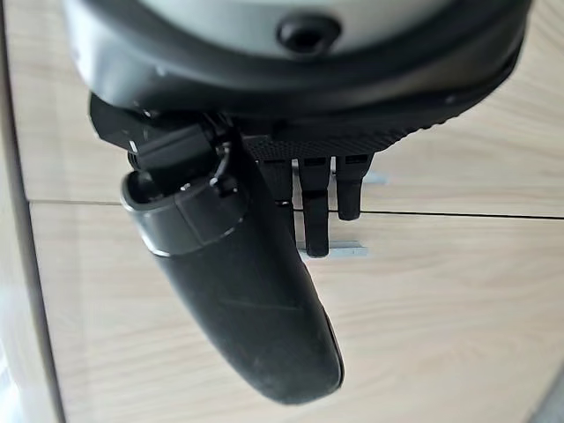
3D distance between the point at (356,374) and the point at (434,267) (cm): 14.4
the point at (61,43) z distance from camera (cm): 12.9
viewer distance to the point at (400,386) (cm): 32.4
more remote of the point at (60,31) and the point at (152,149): point at (60,31)
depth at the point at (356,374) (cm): 29.4
